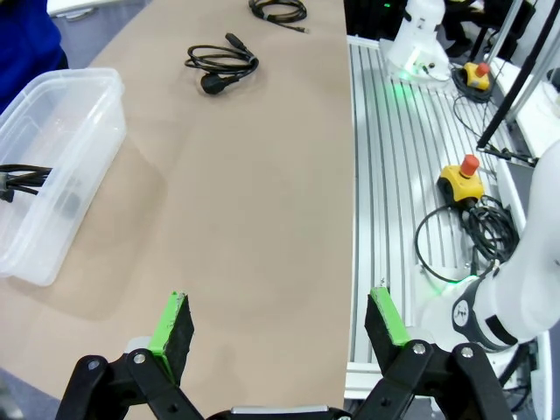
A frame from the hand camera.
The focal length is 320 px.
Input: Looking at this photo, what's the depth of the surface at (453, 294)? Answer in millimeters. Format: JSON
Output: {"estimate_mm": 451}
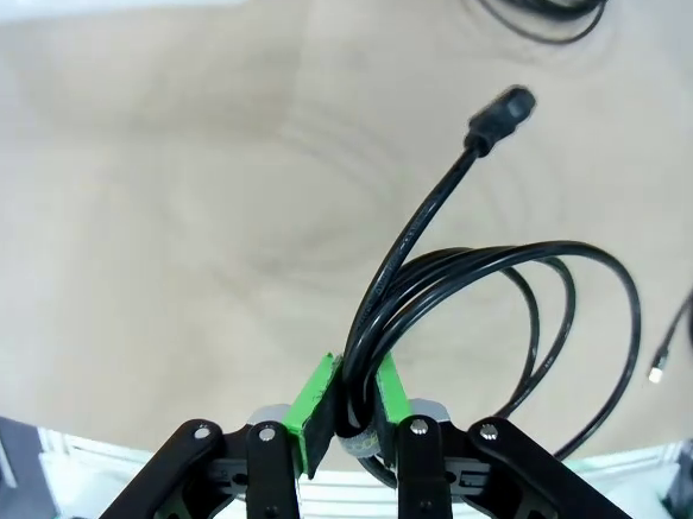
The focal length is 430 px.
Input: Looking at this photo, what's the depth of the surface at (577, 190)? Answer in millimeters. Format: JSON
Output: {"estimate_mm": 311}
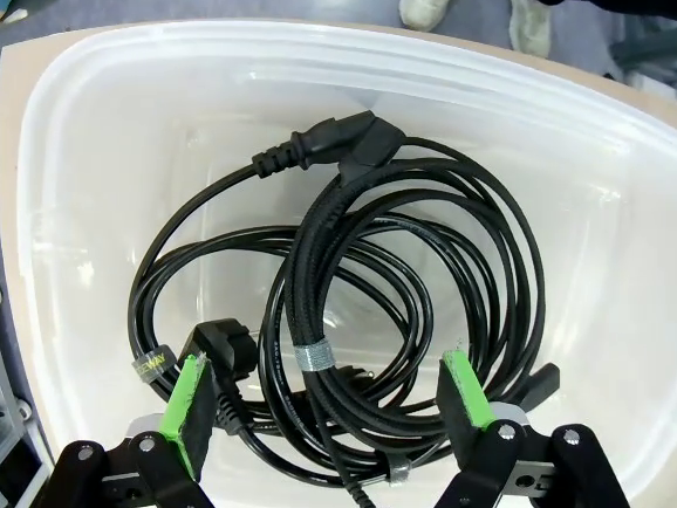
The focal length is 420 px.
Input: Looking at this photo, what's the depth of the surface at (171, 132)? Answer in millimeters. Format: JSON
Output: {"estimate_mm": 210}
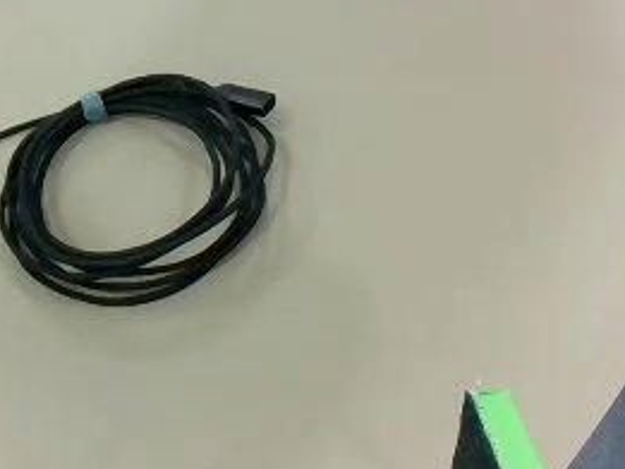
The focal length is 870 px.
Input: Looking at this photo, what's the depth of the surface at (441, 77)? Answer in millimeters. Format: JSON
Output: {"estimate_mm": 507}
